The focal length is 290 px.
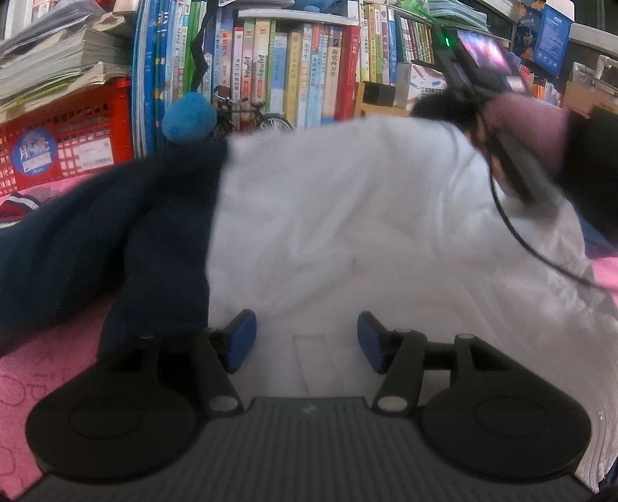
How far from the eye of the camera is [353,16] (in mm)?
391

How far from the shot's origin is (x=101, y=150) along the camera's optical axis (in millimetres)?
322

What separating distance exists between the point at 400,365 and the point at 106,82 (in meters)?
0.44

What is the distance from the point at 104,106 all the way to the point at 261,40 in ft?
0.84

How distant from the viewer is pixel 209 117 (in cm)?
34.7

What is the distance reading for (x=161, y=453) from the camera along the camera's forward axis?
0.128 feet

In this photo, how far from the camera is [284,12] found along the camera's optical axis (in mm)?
333

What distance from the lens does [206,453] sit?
4.2 centimetres

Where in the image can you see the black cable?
[536,253]

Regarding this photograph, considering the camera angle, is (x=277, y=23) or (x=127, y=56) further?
(x=277, y=23)

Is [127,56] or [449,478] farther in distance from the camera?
[127,56]

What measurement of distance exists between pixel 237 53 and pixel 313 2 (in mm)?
156

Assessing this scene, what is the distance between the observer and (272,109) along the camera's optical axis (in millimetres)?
445

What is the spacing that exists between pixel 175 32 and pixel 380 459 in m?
0.47

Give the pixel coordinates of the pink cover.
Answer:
(50,371)

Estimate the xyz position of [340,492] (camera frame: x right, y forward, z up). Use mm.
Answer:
(5, 35, -40)

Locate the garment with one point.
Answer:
(348,216)

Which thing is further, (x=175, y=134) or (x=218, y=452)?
(x=175, y=134)

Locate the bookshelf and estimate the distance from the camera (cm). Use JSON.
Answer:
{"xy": [301, 73], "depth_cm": 41.7}

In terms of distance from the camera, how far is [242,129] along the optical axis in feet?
1.40

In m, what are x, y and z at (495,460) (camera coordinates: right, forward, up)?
(0.035, 0.034, -0.040)

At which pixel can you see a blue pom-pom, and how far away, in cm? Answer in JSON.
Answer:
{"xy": [189, 118], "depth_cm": 32.8}

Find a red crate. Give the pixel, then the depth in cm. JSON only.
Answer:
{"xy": [77, 128], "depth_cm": 28.9}
